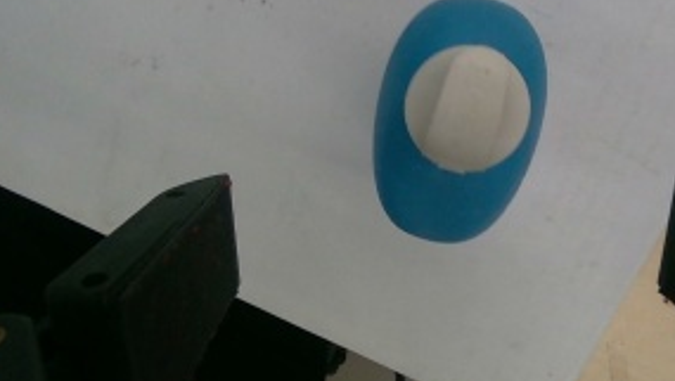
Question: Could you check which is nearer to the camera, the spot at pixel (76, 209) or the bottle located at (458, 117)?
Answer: bottle located at (458, 117)

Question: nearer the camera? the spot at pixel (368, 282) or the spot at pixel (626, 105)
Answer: spot at pixel (626, 105)

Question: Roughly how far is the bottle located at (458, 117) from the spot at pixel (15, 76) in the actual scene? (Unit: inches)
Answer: 13.6

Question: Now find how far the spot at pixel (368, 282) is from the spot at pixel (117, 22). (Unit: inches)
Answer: 9.3

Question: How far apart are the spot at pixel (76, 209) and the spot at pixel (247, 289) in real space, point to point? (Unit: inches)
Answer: 5.1

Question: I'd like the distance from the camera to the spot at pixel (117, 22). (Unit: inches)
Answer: 13.6

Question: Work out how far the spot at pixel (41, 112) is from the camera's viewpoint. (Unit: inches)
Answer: 14.4

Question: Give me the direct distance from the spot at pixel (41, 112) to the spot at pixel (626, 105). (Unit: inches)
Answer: 15.0

